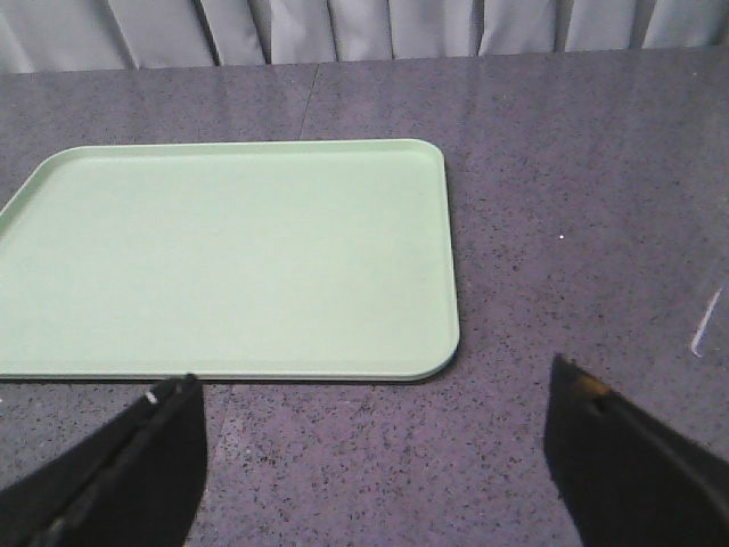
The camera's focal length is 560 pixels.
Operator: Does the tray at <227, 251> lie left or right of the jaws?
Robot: left
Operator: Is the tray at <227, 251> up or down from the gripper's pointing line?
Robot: down
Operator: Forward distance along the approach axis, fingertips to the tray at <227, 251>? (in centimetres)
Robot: 31.1 centimetres
